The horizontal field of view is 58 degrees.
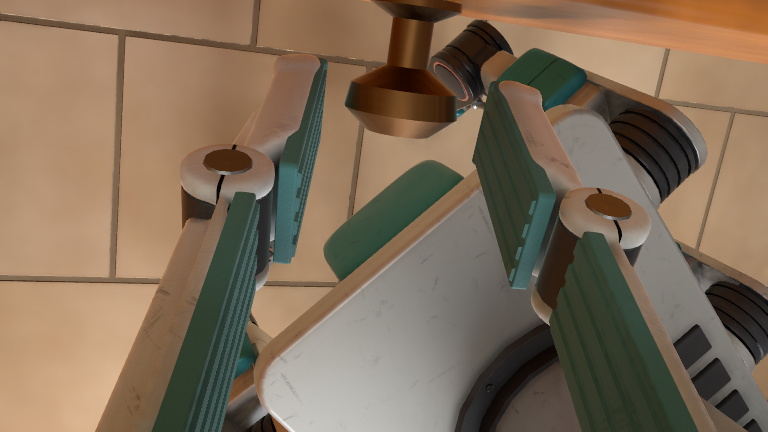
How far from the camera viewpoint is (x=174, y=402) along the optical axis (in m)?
0.08

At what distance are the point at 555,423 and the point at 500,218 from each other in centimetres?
32.5

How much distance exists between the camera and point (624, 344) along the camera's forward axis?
103mm

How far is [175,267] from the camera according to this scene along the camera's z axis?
0.361 ft

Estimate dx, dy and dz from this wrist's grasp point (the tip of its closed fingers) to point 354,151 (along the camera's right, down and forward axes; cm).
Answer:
(-4.8, -7.6, 83.7)

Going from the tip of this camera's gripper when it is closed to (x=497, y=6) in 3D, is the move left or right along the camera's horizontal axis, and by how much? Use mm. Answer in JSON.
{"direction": "right", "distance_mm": 19}

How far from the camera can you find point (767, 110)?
1209 mm

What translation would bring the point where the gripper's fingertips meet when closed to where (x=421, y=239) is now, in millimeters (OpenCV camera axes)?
(19, 34, 284)

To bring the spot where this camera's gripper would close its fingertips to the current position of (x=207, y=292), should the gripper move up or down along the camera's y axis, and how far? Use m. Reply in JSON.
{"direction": "down", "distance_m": 0.029}

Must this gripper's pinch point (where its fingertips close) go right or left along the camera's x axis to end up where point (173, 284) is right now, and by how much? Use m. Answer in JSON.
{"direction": "left", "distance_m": 0.038}

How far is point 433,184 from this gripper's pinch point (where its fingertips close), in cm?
37.6

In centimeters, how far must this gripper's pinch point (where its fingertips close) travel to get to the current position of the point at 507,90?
2.9

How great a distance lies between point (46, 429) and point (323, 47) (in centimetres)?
67.1

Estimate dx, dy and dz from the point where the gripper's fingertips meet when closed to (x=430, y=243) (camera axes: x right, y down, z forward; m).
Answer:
(0.026, 0.036, 0.286)

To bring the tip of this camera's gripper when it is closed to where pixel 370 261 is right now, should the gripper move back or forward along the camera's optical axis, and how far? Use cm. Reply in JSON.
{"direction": "forward", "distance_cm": 29.5}

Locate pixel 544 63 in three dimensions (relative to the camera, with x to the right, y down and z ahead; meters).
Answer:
(0.148, -0.141, 0.641)

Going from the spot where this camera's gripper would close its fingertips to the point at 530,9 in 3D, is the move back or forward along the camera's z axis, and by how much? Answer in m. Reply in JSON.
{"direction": "back", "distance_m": 0.028}

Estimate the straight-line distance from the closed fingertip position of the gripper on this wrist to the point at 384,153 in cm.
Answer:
85.5

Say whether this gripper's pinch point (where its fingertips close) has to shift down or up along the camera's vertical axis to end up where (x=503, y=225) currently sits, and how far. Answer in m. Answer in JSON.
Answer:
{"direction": "down", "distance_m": 0.020}

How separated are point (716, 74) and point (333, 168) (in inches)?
26.28
